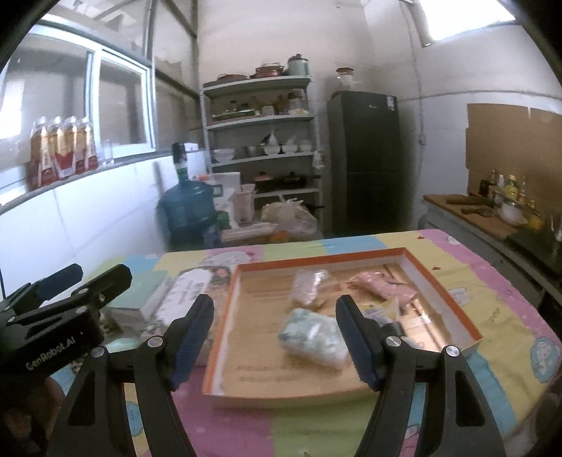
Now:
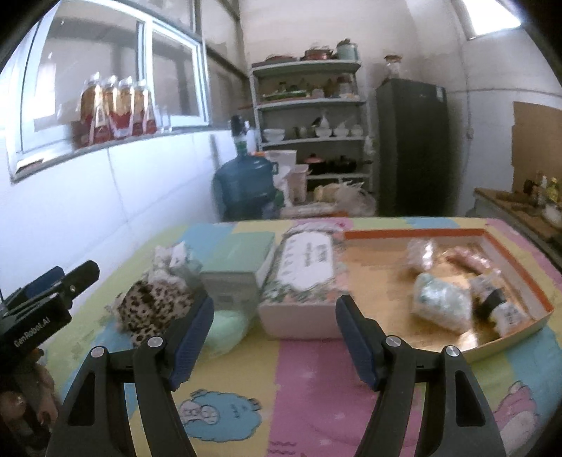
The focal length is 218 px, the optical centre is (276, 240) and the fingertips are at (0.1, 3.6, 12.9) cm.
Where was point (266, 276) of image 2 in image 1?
[153, 310]
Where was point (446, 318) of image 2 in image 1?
[313, 356]
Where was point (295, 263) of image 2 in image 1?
[172, 300]
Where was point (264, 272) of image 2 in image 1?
[152, 307]
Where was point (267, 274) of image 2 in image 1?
[154, 308]
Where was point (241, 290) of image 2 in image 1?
[136, 321]
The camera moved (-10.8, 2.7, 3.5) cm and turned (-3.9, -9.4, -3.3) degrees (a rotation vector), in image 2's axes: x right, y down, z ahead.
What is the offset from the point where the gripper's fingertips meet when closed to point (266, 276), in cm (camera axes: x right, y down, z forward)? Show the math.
In image 1: (153, 310)
Lens distortion: too large to triangulate
Estimated depth ~ 22.5 cm
Right of the camera = (x - centre x) * depth / focal length = (266 - 276) * 22.5 / 218 = -1.0 cm
Down from the camera = (y - centre y) * depth / focal length = (276 - 240) * 22.5 / 218 = 3.7 cm
From the fingertips = (right, down, depth) - fingertips = (-1.0, 3.7, 22.5) - (0.1, 3.6, 12.9) = (-1.1, 0.1, 9.6) cm
Would the fingertips close on that exact spot? no
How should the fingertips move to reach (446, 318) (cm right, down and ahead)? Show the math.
In image 1: (313, 356)
Lens distortion: too large to triangulate
Estimated depth ~ 15.7 cm
Right of the camera ~ 17.1 cm
Down from the camera ~ 7.8 cm
From the fingertips = (right, down, depth) - fingertips = (17.1, 7.8, 15.7) - (0.1, 3.6, 12.9) = (17.0, 4.2, 2.8) cm
Would the fingertips close on that exact spot? no
